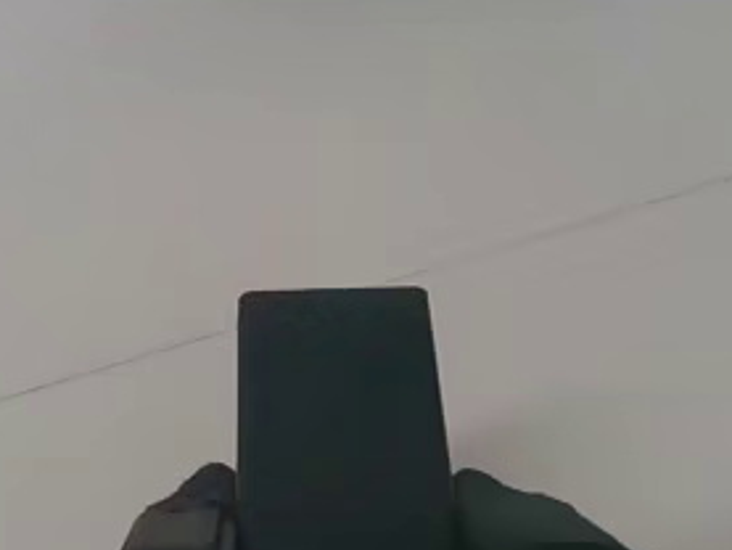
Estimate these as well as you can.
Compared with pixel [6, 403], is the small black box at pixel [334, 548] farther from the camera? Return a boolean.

False

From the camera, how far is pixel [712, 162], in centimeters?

Approximately 20.7 cm.

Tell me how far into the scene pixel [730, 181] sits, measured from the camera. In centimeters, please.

Approximately 20.3 cm.

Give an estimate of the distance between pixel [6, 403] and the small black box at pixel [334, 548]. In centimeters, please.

Approximately 10.1 cm.

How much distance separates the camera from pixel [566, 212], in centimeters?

Approximately 19.7 cm.

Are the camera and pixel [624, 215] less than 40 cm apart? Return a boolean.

True

